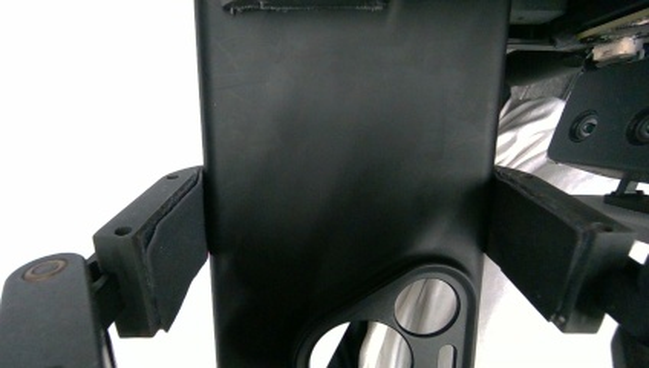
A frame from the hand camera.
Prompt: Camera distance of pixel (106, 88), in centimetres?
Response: 15.2

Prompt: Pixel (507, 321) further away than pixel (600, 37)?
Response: Yes

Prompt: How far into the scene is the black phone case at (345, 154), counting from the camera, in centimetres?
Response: 7.9

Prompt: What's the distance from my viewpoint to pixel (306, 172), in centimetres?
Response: 8.0

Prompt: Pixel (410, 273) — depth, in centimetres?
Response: 8.3

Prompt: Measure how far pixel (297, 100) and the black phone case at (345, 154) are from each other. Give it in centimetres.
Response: 1.7

